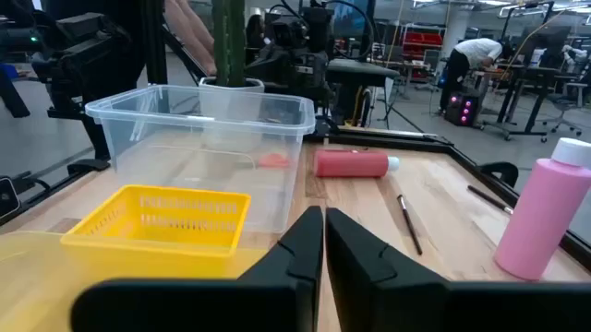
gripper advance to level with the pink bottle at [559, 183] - 18.4 centimetres
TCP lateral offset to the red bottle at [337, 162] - right: 6.4 centimetres
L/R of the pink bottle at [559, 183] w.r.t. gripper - right
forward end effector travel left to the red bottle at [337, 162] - 41.9 centimetres
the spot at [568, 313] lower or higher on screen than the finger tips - lower
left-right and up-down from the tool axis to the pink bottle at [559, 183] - right: 25.9 centimetres / down: 6.7 centimetres
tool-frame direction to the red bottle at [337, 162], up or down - down
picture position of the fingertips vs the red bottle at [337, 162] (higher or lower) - lower
